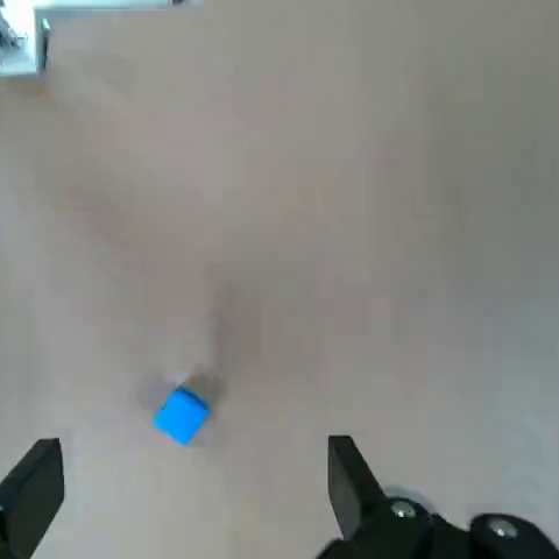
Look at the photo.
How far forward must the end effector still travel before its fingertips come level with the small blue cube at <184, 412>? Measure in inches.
Roughly 2.6 inches ahead of the tips.

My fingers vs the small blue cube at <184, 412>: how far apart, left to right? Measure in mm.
Roughly 11 millimeters left for the small blue cube at <184, 412>.

